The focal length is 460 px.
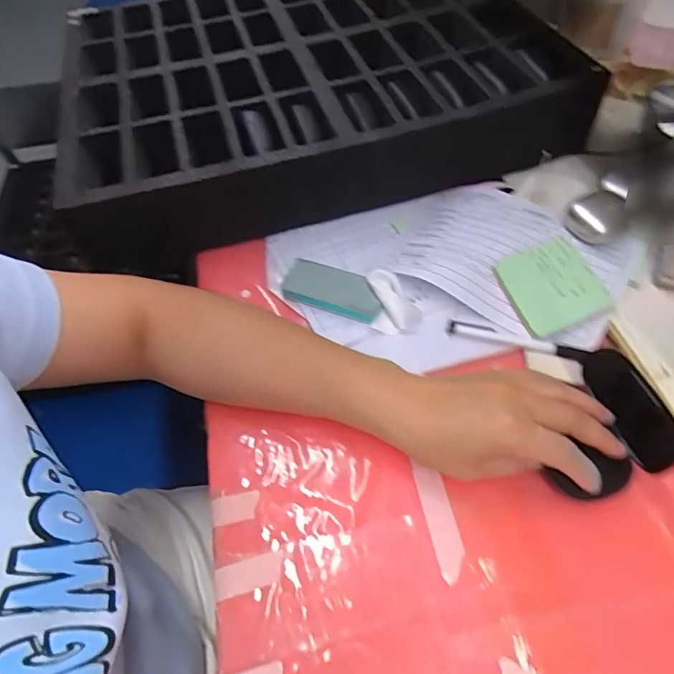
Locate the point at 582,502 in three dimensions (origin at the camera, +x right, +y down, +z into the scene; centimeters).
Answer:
(16.8, 11.3, 31.6)

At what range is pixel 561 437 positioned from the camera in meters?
0.294

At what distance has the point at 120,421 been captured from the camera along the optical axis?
29.92 inches

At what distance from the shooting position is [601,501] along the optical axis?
31.5cm

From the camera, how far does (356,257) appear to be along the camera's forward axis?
448mm

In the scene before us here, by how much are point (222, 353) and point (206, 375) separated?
21mm

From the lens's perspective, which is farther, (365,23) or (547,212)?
(365,23)

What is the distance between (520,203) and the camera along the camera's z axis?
1.524 feet

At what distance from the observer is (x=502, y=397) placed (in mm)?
296

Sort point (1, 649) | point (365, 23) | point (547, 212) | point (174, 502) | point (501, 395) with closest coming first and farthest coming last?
point (1, 649), point (501, 395), point (547, 212), point (174, 502), point (365, 23)

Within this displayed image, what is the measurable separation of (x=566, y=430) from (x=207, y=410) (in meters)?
0.261

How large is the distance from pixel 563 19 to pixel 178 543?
852mm

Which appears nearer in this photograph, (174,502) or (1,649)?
(1,649)

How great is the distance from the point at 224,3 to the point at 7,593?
0.708 m

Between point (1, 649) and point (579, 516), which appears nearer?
point (1, 649)

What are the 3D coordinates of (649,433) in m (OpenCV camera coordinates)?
(0.201, 0.062, 0.298)

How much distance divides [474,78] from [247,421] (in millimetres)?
425

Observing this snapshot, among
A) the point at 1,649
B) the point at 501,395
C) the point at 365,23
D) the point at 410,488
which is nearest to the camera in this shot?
the point at 1,649

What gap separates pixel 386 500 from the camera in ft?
1.069

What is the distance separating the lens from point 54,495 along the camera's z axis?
0.780ft

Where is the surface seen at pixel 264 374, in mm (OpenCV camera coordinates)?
(-52, 27, 331)

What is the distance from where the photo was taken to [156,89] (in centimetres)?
51.1

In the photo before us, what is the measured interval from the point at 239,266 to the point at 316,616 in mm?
312
